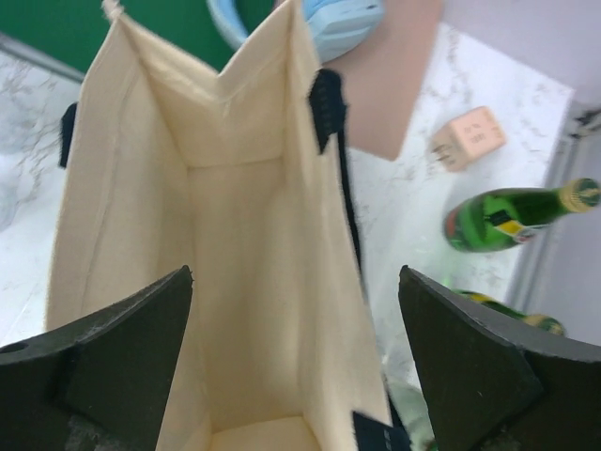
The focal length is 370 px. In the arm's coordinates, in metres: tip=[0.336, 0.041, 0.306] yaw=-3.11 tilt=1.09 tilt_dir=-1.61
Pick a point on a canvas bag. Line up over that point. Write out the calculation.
Canvas bag: at (199, 169)
Where the gripper would land: (266, 298)
Gap right in the picture ~ -0.081 m
Gap up in the picture ~ 0.151 m
Picture right, in the arm's axes = (cos(yaw), sin(yaw)) = (cos(-3.11), sin(-3.11)) = (-1.000, -0.032)
Picture up, in the arm's axes = (-sin(yaw), cos(yaw)) = (0.032, -1.000)
Move = gap right * picture right + gap up * picture up = -0.081 * (-1.000, -0.032) + 0.151 * (0.032, -1.000) = (0.086, -0.148) m
New position = tip + move = (0.336, 0.041) + (0.086, -0.148) = (0.422, -0.107) m
Distance to move = sqrt(0.086**2 + (-0.148)**2) = 0.171 m
Already lined up (within 0.02 m)? 0.171 >= 0.02, so no
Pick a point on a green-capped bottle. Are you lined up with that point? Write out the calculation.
Green-capped bottle: at (498, 220)
Where the gripper would land: (266, 298)
Gap right in the picture ~ 0.228 m
Gap up in the picture ~ 0.072 m
Picture right, in the arm's axes = (cos(yaw), sin(yaw)) = (cos(-3.11), sin(-3.11)) = (-1.000, -0.032)
Picture up, in the arm's axes = (-sin(yaw), cos(yaw)) = (0.032, -1.000)
Move = gap right * picture right + gap up * picture up = 0.228 * (-1.000, -0.032) + 0.072 * (0.032, -1.000) = (-0.226, -0.079) m
New position = tip + move = (0.336, 0.041) + (-0.226, -0.079) = (0.110, -0.038) m
Distance to move = sqrt((-0.226)**2 + (-0.079)**2) = 0.239 m
Lined up (within 0.02 m)? 0.239 >= 0.02, so no
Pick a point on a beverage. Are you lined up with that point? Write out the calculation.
Beverage: at (547, 321)
Where the gripper would land: (266, 298)
Gap right in the picture ~ 0.201 m
Gap up in the picture ~ -0.025 m
Picture right, in the arm's axes = (cos(yaw), sin(yaw)) = (cos(-3.11), sin(-3.11)) = (-1.000, -0.032)
Picture up, in the arm's axes = (-sin(yaw), cos(yaw)) = (0.032, -1.000)
Move = gap right * picture right + gap up * picture up = 0.201 * (-1.000, -0.032) + (-0.025) * (0.032, -1.000) = (-0.202, 0.019) m
New position = tip + move = (0.336, 0.041) + (-0.202, 0.019) = (0.134, 0.060) m
Distance to move = sqrt((-0.202)**2 + 0.019**2) = 0.203 m
Lined up (within 0.02 m)? 0.203 >= 0.02, so no
